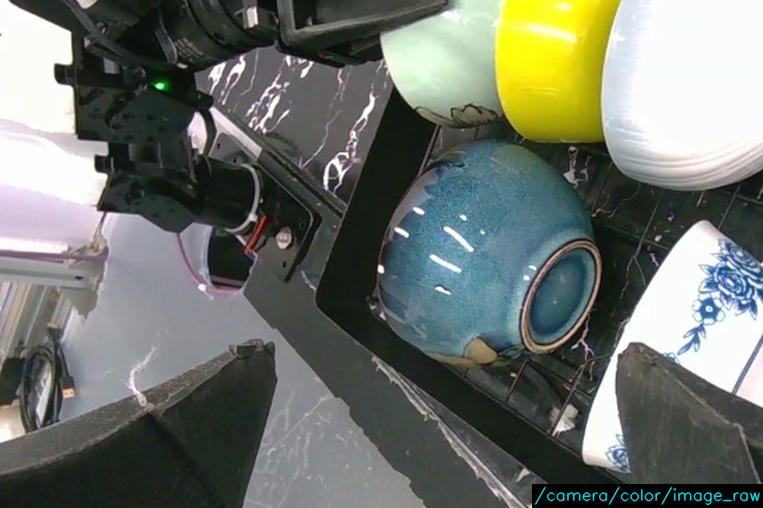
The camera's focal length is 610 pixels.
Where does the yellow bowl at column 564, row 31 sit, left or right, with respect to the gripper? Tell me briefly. Confirmed: right.
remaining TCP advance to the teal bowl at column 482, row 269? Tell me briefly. Looks like 3.8 inches.
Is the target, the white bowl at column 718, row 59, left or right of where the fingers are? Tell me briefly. right
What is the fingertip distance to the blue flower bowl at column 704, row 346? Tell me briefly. 4.4 inches from the fingertips.
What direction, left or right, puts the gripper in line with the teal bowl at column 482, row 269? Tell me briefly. Right, no doubt.
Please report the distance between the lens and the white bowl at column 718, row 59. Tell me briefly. Roughly 8.6 inches from the viewpoint.
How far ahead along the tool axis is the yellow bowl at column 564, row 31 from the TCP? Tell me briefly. About 6.8 inches along the axis.
